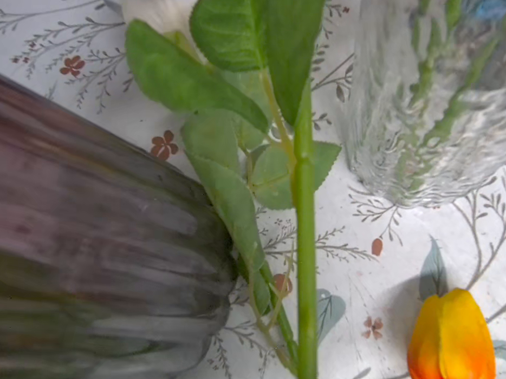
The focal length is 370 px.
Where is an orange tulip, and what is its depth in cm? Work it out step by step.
Location: (451, 360)
Opposite edges: (407, 356), (492, 342)
Size in the image = √((492 - 407)² + (356 - 342)²) = 86 px
True size ≈ 3.4 cm
Depth = focal length × true size / size in the image = 370 × 3.4 / 86 = 14.6 cm
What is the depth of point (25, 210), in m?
0.075
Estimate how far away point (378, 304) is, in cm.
17.9
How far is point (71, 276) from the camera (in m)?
0.085
